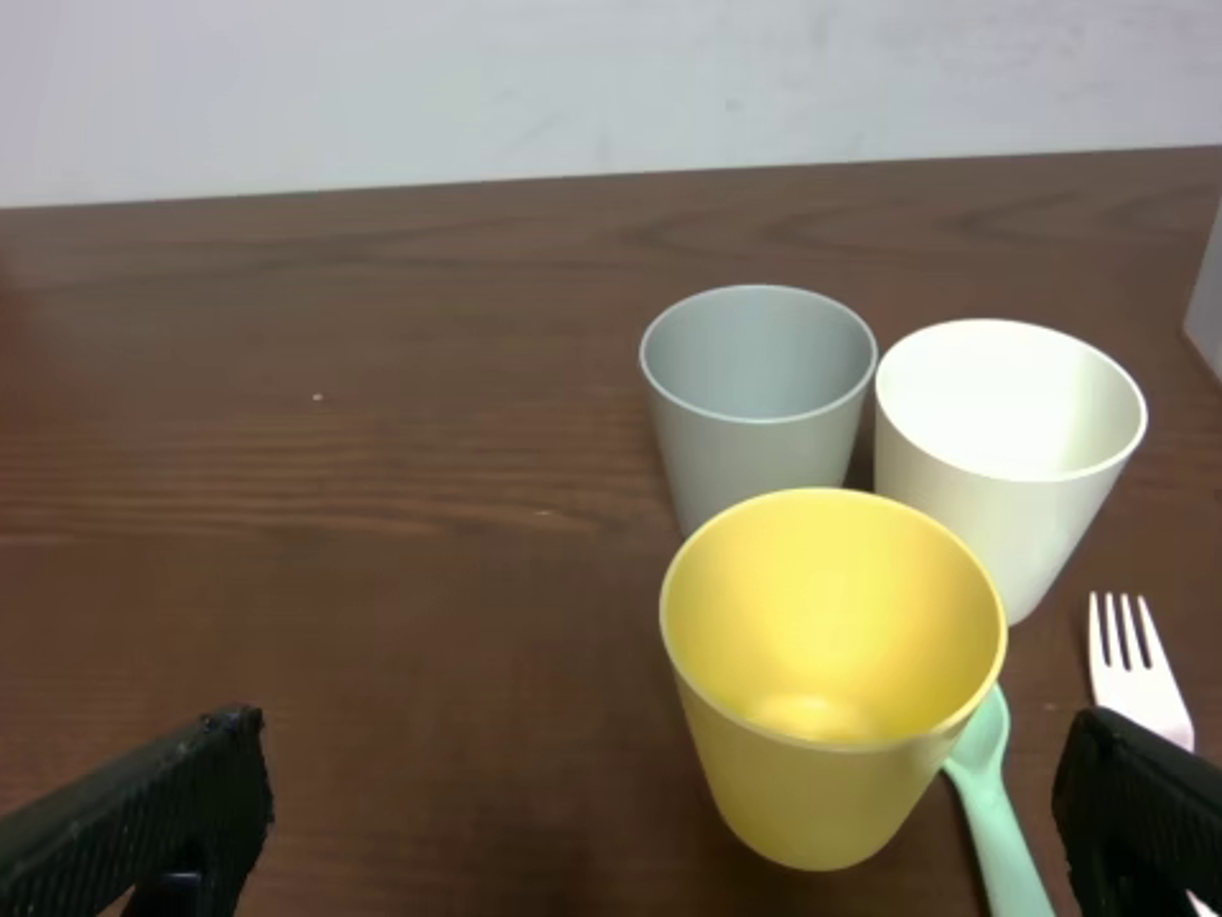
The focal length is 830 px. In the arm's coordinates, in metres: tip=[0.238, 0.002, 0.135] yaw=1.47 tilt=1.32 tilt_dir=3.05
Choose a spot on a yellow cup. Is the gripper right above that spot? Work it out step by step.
Yellow cup: at (833, 620)
Spot straight below the gripper: below the picture
Gap right in the picture ≈ 0.048 m
Gap up in the picture ≈ 0.101 m
Picture right, in the arm's axes = (cos(yaw), sin(yaw)) = (cos(1.47), sin(1.47)) = (0.101, 0.995)
Picture up, in the arm's axes = (-sin(yaw), cos(yaw)) = (-0.995, 0.101)
Move = gap right × picture right + gap up × picture up = 0.048 × (0.101, 0.995) + 0.101 × (-0.995, 0.101) = (-0.096, 0.058) m
Target = tip + move = (0.238, 0.002) + (-0.096, 0.058) = (0.142, 0.060) m
Length of the move = √((-0.096)² + 0.058²) = 0.112 m
Lined up (within 0.02 m)? 0.112 ≥ 0.02, so no
